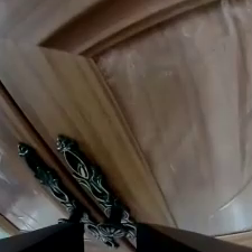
Report the depth value at pixel (36,218). A rough figure will do.
18 cm
Now find how far pixel (76,34) is from the dark ornate handle at (88,184). A rough figure will do.
9 cm
The dark ornate handle at (88,184) is how far from the camera? A rough figure will do.
11 cm
